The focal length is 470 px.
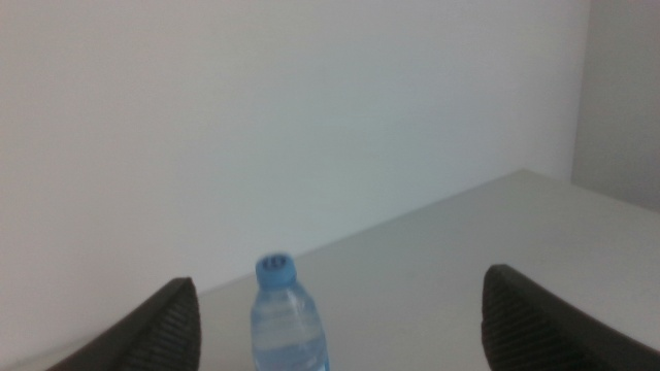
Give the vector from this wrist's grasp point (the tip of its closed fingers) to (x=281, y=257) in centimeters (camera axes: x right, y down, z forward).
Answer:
(-4.8, 2.8, 26.0)

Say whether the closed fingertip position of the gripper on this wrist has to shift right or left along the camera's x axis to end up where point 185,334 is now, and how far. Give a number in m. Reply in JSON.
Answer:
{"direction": "left", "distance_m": 0.038}

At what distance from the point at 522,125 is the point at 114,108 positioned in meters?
0.66

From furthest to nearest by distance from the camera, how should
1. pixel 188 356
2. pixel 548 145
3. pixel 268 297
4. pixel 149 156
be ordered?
1. pixel 548 145
2. pixel 149 156
3. pixel 268 297
4. pixel 188 356

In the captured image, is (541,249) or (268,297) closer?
(268,297)

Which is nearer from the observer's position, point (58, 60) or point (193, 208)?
point (58, 60)

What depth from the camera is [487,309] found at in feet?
0.38

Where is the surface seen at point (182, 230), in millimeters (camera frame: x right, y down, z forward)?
(-184, 52, 564)

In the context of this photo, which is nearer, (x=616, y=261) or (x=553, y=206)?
(x=616, y=261)

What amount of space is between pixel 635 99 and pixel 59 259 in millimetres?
912

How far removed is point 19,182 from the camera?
45.9 centimetres

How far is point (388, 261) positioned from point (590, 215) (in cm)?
32.2

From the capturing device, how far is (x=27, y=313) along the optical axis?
1.681ft

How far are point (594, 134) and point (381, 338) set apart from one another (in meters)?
0.67

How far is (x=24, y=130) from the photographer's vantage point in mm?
445

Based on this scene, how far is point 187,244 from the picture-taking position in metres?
0.57

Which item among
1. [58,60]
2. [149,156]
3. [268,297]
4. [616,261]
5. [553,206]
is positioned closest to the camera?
[268,297]

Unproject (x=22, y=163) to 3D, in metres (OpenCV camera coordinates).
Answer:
(-0.303, -0.023, 0.454)

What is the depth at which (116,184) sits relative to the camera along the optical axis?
0.51 m

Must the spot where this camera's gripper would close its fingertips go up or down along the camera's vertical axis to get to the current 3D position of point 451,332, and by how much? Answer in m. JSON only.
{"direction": "down", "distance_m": 0.128}

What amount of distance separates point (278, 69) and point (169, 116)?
13.7 cm

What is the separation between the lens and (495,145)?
810mm

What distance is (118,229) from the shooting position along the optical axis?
525 mm

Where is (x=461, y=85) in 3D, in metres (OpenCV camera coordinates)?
(0.193, -0.157, 0.716)

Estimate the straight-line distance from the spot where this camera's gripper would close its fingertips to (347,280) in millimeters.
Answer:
496

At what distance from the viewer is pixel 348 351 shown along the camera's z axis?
49.4cm

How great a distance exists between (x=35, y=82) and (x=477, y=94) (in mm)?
593
